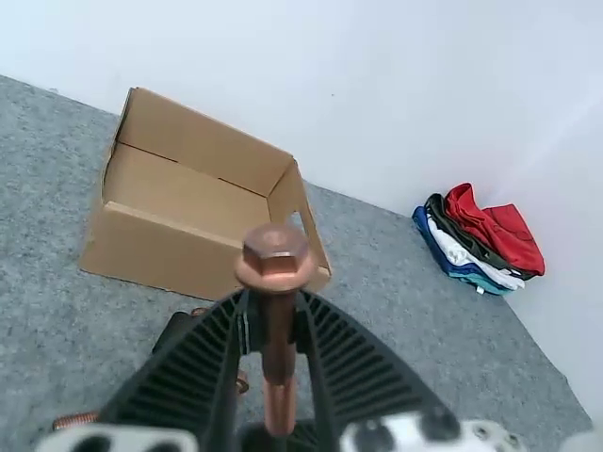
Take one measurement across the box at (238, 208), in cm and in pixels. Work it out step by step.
Actual size ≈ 20.4 cm
Endpoints: (102, 177), (315, 226)
Size in pixels = √((315 − 102)² + (226 − 177)²) = 219 px
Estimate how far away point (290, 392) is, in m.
0.143
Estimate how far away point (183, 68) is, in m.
0.471
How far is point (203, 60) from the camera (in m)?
0.472
